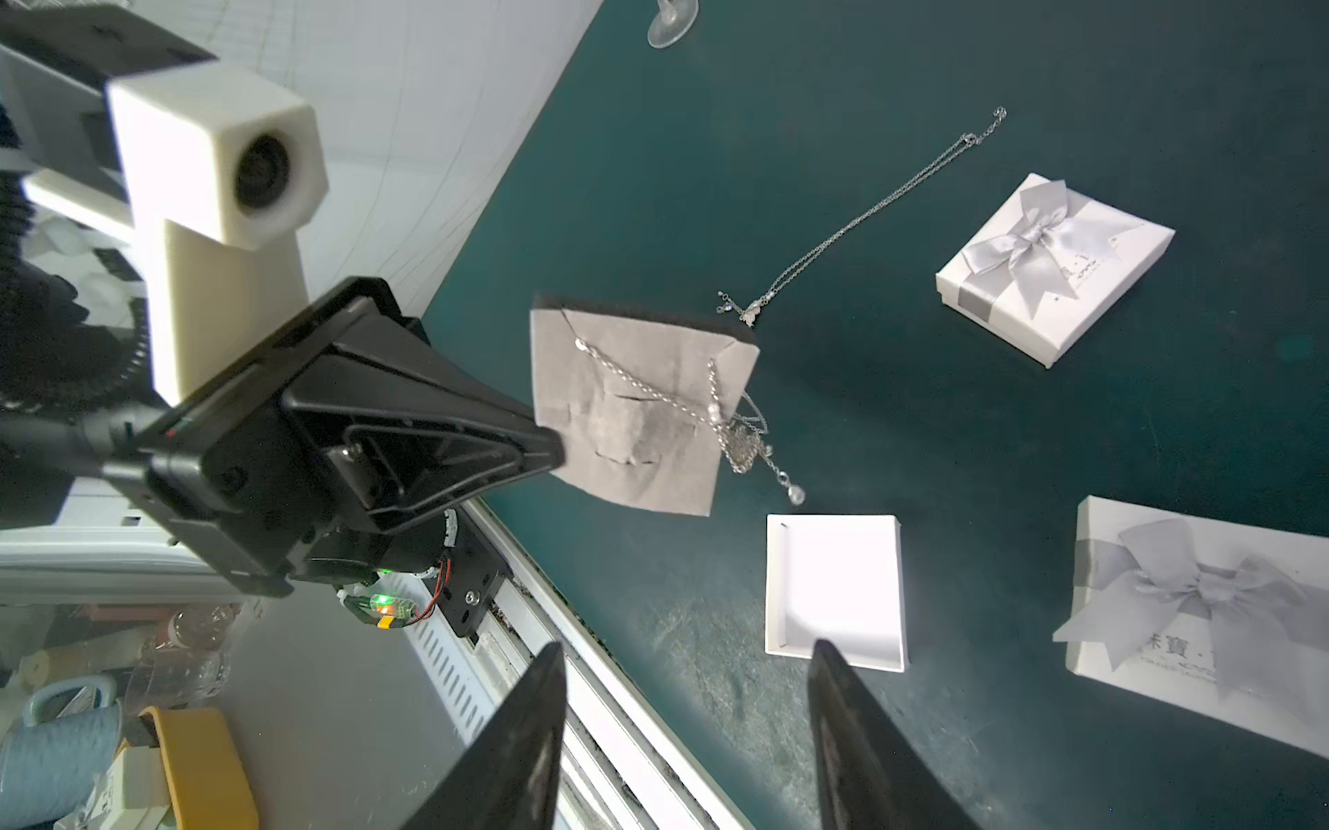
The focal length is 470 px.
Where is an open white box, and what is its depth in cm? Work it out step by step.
Position in the image: (837, 582)
Edges: (766, 592), (903, 593)
Apparent size = sqrt((903 - 766)^2 + (593 - 592)^2) = 137 px
Real size ≈ 7.5 cm
Depth = focal length * real size / apparent size = 470 * 7.5 / 137 = 25.7 cm
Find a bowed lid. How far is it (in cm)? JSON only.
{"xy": [1049, 265], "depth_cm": 24.8}
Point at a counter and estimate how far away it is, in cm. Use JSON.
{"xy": [1006, 445], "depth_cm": 26.1}
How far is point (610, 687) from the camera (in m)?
0.331
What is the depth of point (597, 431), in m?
0.141
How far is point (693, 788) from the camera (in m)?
0.284
